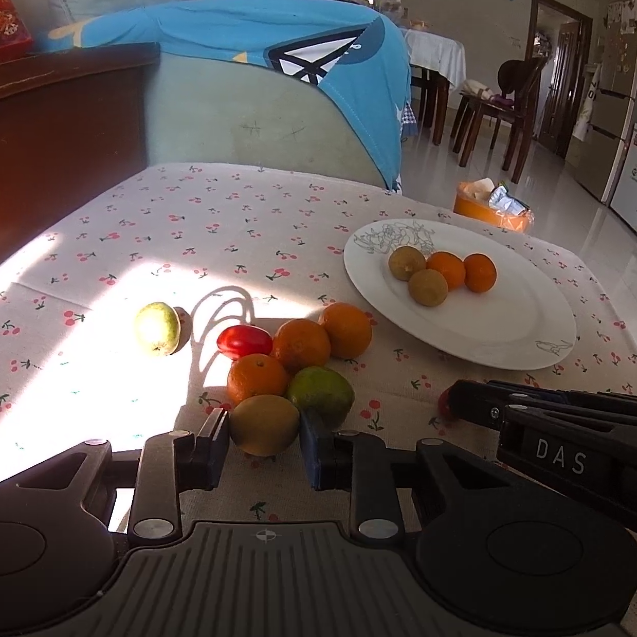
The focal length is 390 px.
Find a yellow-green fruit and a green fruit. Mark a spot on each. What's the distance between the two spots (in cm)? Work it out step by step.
Yellow-green fruit: at (262, 422), depth ≈ 13.9 cm
Green fruit: at (319, 389), depth ≈ 17.7 cm
Difference across the image ≈ 2.7 cm
Depth difference = 17.7 - 13.9 = 3.8 cm
Straight-line distance = sqrt(difference across the image^2 + depth difference^2) = sqrt(2.7^2 + 3.8^2) = 4.7 cm
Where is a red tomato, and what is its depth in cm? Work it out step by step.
Position in the image: (236, 341)
Edges: (217, 346), (270, 336)
Span in pixels = sqrt((270 - 217)^2 + (346 - 336)^2) = 54 px
Real span ≈ 3.0 cm
Distance from the camera = focal length * real span / span in pixels = 390 * 3.0 / 54 = 21.7 cm
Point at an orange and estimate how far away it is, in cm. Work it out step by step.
Position in the image: (348, 327)
Edges: (336, 302), (358, 356)
Span in pixels = sqrt((358 - 336)^2 + (356 - 302)^2) = 58 px
Real span ≈ 3.3 cm
Distance from the camera = focal length * real span / span in pixels = 390 * 3.3 / 58 = 22.2 cm
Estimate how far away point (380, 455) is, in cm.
8.9
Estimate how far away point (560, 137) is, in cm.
320.1
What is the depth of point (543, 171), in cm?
234.1
